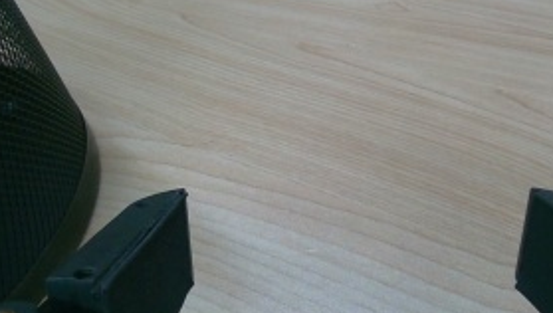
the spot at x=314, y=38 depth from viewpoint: 27.2 centimetres
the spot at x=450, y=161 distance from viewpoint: 19.7 centimetres
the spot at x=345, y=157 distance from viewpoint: 20.9 centimetres
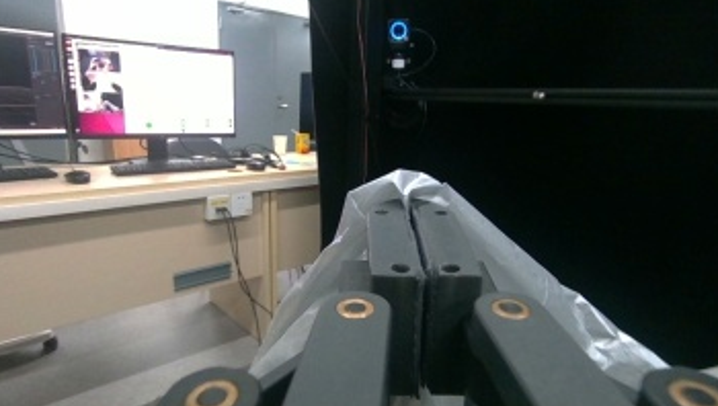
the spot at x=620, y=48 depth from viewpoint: 104.8 centimetres
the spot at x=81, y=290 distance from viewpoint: 135.3 centimetres
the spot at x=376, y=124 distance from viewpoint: 153.5 centimetres
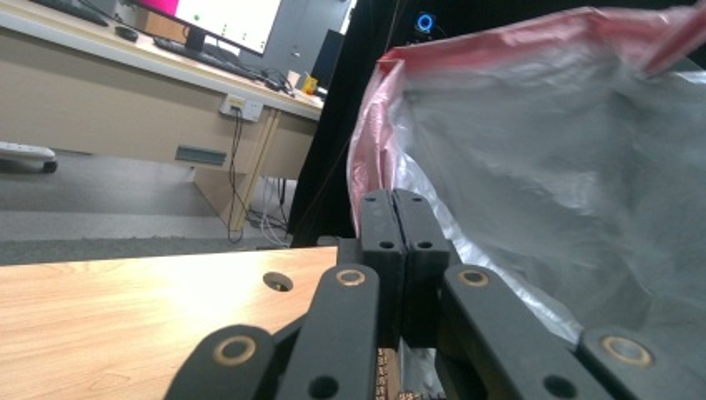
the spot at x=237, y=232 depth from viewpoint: 183.0 centimetres
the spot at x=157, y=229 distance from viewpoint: 159.6 centimetres
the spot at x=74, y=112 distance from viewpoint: 121.0 centimetres
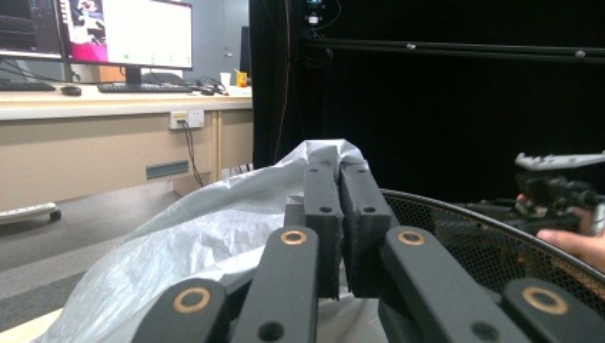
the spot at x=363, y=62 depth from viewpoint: 135.7 centimetres
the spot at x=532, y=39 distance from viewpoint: 92.0 centimetres
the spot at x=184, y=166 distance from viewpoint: 161.6 centimetres
